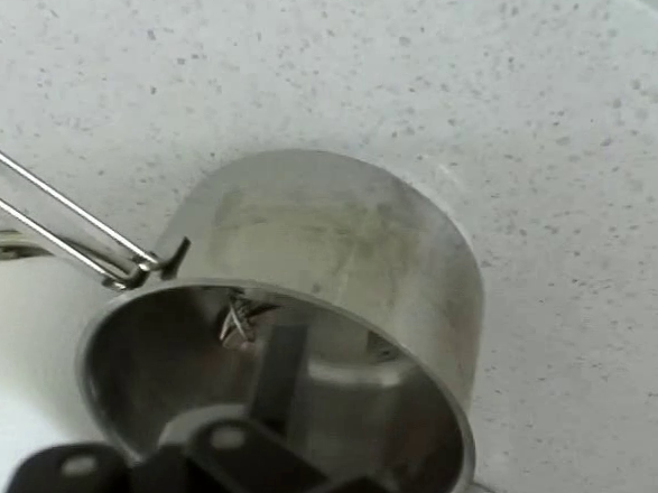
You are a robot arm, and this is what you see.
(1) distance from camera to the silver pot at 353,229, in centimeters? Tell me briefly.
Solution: Somewhere near 31.8 cm.
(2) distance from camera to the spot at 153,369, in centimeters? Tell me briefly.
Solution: Somewhere near 39.9 cm.
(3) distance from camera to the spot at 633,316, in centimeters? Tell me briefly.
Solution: Somewhere near 38.6 cm.
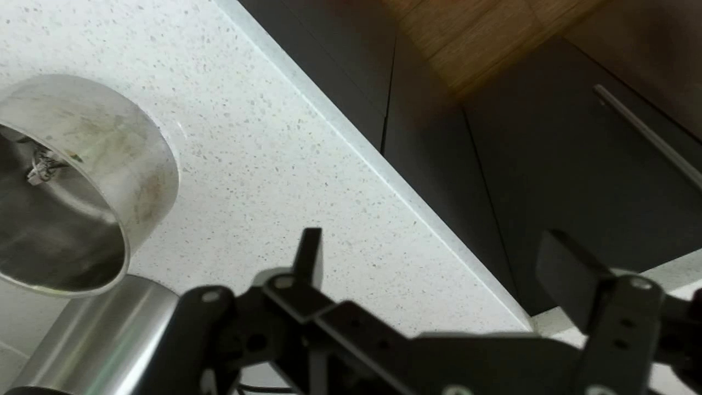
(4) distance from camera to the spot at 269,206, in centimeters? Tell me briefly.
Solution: Somewhere near 39.3 cm.
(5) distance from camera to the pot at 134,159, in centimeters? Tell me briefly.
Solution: Somewhere near 31.0 cm.
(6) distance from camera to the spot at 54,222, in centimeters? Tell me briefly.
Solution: Somewhere near 36.7 cm.
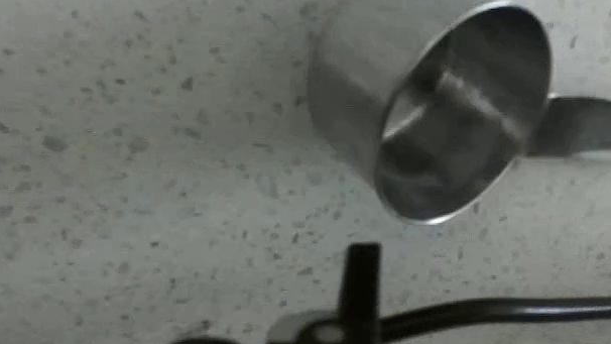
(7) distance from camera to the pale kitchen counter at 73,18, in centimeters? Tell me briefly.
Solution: Somewhere near 17.8 cm.
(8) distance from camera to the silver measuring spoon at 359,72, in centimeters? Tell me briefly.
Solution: Somewhere near 17.0 cm.
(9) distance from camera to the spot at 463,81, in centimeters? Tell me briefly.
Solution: Somewhere near 19.8 cm.
